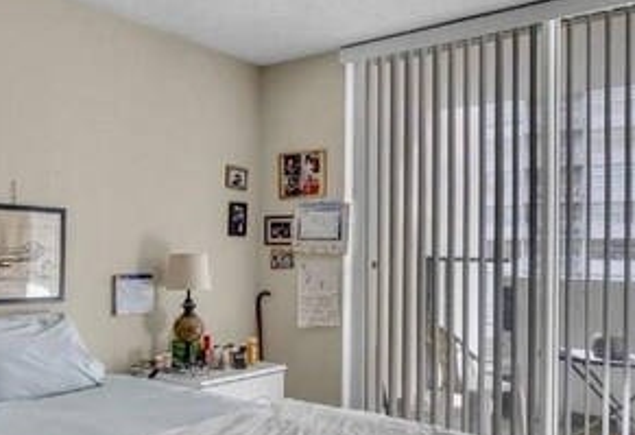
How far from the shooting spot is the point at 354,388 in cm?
429

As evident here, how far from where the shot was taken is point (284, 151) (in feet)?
15.0

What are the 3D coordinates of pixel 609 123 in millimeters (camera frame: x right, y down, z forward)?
(1378, -443, 3558)

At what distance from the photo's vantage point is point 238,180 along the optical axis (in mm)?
4466

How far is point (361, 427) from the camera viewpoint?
2.43 metres

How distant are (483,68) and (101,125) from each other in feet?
6.81

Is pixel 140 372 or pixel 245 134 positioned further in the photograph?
pixel 245 134

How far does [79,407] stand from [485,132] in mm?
2535

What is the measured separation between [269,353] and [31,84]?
235 cm

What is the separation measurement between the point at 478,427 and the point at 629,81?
189 centimetres

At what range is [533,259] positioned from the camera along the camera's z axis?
3708 millimetres

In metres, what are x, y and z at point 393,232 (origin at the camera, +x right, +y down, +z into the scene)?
(0.43, 0.10, 4.17)

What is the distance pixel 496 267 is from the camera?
379cm

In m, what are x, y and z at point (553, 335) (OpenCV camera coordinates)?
(1.17, 0.60, 3.64)

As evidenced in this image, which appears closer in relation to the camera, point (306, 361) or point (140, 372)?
point (140, 372)

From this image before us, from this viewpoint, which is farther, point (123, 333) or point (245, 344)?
point (245, 344)

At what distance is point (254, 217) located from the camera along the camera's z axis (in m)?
4.62

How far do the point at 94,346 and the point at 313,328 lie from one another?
1493mm

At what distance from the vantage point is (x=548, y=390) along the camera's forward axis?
3652mm

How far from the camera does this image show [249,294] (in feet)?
15.0

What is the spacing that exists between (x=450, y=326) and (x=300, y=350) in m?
1.02
